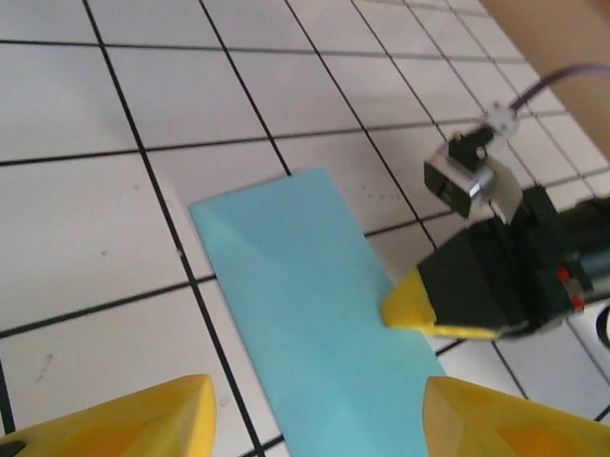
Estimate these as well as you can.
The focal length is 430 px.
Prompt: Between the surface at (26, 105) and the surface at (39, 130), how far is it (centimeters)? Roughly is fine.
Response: 2 cm.

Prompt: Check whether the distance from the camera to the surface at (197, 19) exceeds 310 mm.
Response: Yes.

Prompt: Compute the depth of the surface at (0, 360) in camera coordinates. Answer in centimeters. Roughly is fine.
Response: 20 cm.

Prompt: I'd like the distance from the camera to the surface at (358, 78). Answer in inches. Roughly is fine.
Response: 17 in.

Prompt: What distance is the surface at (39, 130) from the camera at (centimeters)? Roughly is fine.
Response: 27 cm.

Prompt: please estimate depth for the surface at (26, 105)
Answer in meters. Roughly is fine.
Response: 0.27 m.

